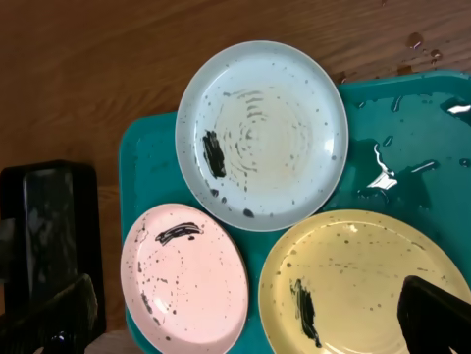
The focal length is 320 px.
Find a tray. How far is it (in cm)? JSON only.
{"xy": [445, 153], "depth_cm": 26.7}
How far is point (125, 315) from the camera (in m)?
0.445
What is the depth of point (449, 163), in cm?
26.6
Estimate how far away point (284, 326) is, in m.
0.328
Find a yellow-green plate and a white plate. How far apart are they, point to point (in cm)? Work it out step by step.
Yellow-green plate: pixel (342, 259), depth ≈ 30.3 cm
White plate: pixel (262, 127), depth ≈ 32.9 cm
Gap in the image plane ≈ 14.9 cm
Depth gap = 32.9 - 30.3 = 2.6 cm
Straight-line distance = sqrt(gap in the image plane^2 + depth gap^2) = sqrt(14.9^2 + 2.6^2) = 15.1 cm
